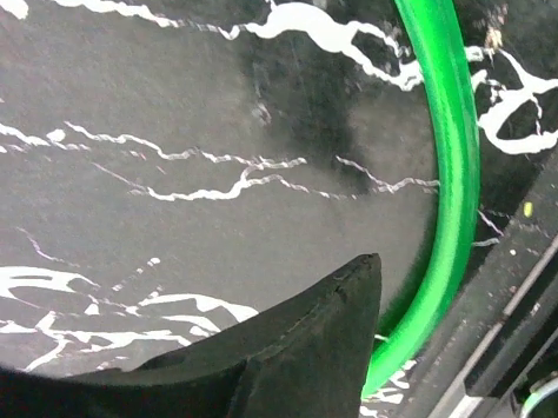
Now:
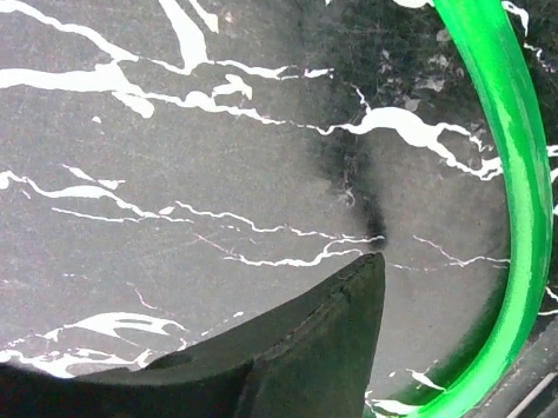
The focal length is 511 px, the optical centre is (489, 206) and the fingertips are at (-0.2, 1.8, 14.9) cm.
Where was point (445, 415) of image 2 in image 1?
[389, 368]
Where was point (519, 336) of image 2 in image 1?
[455, 273]
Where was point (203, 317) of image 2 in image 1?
[113, 267]
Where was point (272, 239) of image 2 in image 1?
[183, 167]
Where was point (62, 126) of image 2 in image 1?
out of view
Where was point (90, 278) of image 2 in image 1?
out of view
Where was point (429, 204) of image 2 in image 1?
[349, 118]
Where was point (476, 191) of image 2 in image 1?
[397, 102]
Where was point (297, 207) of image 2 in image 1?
[206, 127]
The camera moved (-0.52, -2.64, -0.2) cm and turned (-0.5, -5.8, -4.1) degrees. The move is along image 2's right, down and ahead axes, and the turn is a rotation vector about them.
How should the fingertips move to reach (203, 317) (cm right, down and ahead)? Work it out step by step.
Match in image 1: (113, 267)
Lens distortion: small
With the camera's turn undone = (113, 267) rotated by (0.5, 5.8, 4.1) degrees = (185, 235)
Disparity in y = 235 - 317 = -82 px
Pixels from centre = 235 - 206 = 29 px
Depth = (focal length * move down - pixels from centre * move ahead) / disparity = (511 * (-2.64) - 29 * (-0.2)) / (-82) = (-1349.04 - (-5.8)) / (-82) = -1343.24 / (-82) = 16.4 cm
Right of the camera ~ -9.4 cm
Down from the camera ~ 3.6 cm
From the fingertips = (right, down, depth) - fingertips = (-9.4, 3.6, 16.4) - (-0.2, 1.8, 14.9) = (-9.2, 1.8, 1.5) cm
Would closing now pinch that exact spot? no
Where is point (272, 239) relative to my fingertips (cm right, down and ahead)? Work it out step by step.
Match in image 1: (183, 167)
Lens distortion: small
With the camera's turn undone = (183, 167) rotated by (0.5, 5.8, 4.1) degrees = (253, 146)
Disparity in y = 146 - 239 = -93 px
Pixels from centre = 146 - 206 = -60 px
Depth = (focal length * move down - pixels from centre * move ahead) / disparity = (511 * (-2.64) - (-60) * (-0.2)) / (-93) = (-1349.04 - 12) / (-93) = -1361.04 / (-93) = 14.6 cm
Right of the camera = (x - centre x) * depth / focal length = (272 - 489) * 14.6 / 511 = -6.2 cm
Down from the camera = (y - centre y) * depth / focal length = (239 - 206) * 14.6 / 511 = 0.9 cm
From the fingertips = (right, down, depth) - fingertips = (-6.2, 0.9, 14.6) - (-0.2, 1.8, 14.9) = (-6.0, -0.9, -0.3) cm
Would closing now pinch that exact spot? no
